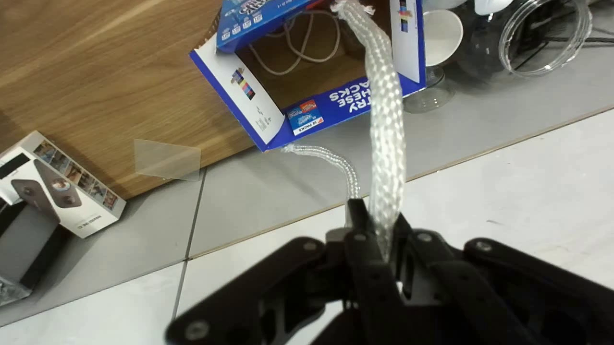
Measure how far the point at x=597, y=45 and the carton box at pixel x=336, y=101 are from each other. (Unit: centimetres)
48.5 centimetres
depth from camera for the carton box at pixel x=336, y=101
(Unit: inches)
19.9 inches
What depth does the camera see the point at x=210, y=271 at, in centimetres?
57.7 centimetres
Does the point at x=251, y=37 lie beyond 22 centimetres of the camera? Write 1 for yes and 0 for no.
1
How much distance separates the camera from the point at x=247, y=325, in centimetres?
8.7 centimetres
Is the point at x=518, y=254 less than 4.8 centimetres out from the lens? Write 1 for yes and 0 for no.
0
